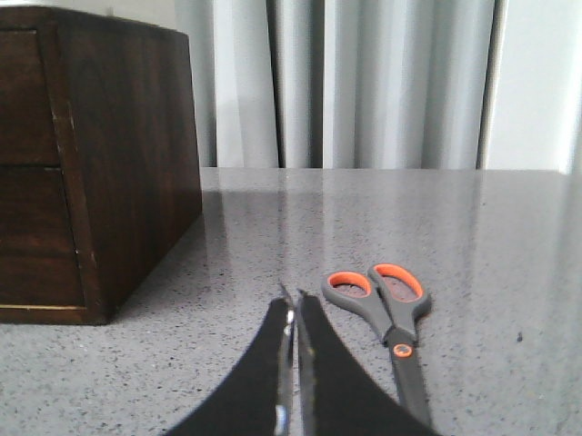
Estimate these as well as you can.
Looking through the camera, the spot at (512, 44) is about 66.5 cm away.
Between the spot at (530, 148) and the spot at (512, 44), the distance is 16.3 cm.
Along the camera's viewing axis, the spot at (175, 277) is 38.4 cm out.
